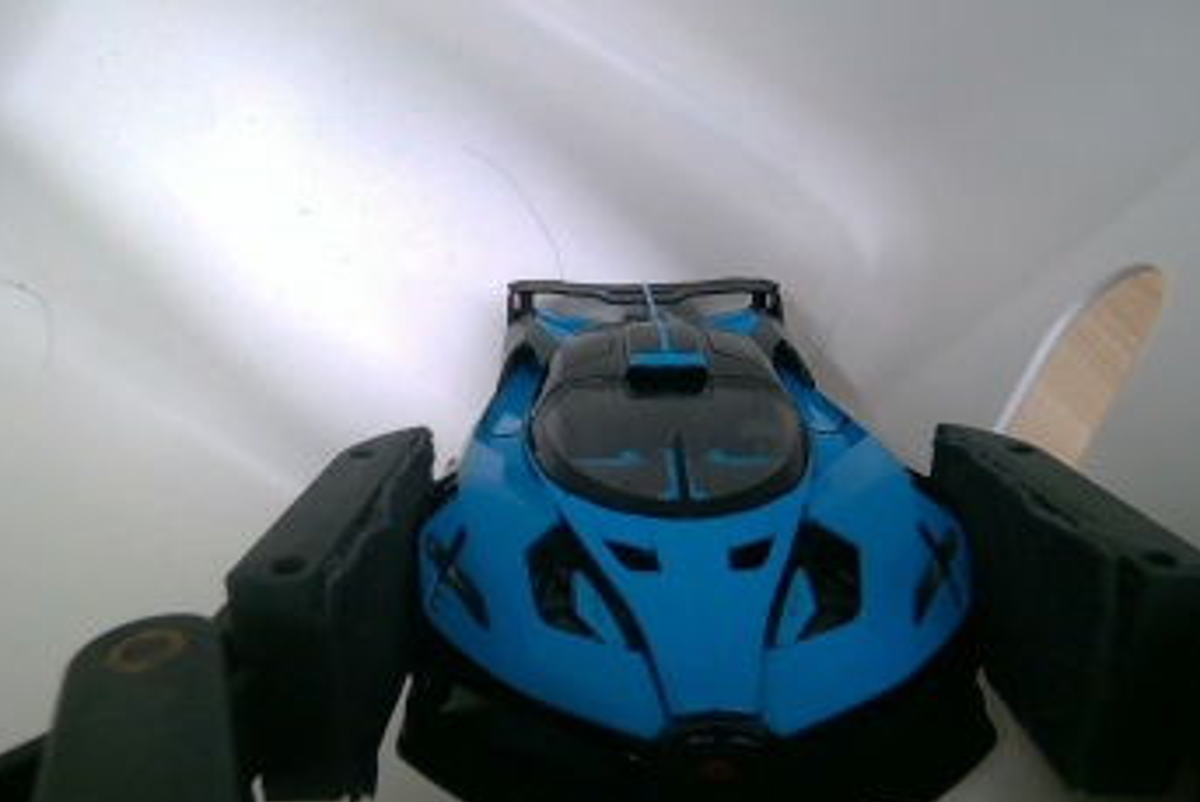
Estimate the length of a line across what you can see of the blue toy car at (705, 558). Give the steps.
Real size ≈ 6.5 cm
Edge pixels: (418, 558), (967, 558)
Apparent size = 967 − 418 = 549 px
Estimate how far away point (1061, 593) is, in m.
0.074
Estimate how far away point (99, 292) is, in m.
0.210
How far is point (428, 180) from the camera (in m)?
0.212
